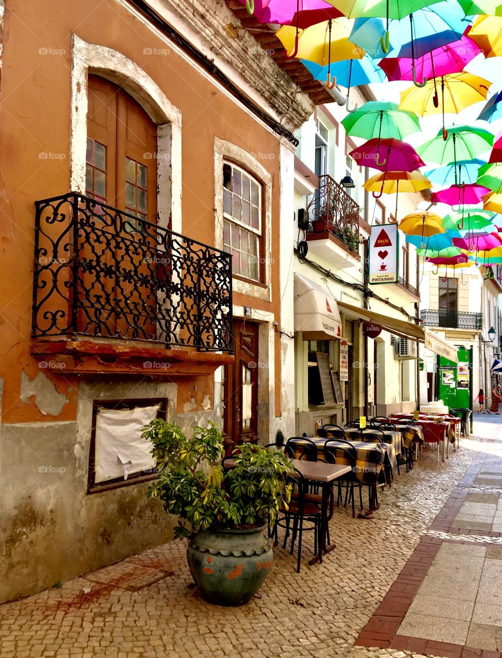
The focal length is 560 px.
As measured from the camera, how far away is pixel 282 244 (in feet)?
30.7

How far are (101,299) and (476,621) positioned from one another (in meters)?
4.25

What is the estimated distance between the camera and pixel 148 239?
21.3 ft

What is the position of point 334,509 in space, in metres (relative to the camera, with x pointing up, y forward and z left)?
(-2.51, 7.80, -1.16)

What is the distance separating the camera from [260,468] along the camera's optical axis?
14.5 feet

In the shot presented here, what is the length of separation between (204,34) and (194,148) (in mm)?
1474

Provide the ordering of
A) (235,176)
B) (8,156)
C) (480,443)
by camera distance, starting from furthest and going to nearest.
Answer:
(480,443), (235,176), (8,156)

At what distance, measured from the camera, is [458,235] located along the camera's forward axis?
617 inches

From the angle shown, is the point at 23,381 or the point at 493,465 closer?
the point at 23,381

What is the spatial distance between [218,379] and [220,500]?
306 centimetres

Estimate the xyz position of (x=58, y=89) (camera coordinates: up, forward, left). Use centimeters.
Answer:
(211, 496, 170)

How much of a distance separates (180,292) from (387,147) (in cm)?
602

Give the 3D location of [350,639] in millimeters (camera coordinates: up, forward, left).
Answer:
(-2181, 3943, -695)

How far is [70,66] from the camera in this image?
5086mm

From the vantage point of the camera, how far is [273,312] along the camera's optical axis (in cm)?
896

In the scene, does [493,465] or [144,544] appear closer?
[144,544]

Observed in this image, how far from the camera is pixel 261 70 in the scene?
8.39 metres

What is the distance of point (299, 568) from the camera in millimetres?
5332

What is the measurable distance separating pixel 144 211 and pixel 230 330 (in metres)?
1.71

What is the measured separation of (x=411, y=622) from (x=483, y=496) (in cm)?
524

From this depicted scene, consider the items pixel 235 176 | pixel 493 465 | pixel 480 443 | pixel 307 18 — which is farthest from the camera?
pixel 480 443

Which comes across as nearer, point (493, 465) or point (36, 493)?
point (36, 493)

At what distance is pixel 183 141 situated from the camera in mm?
6762
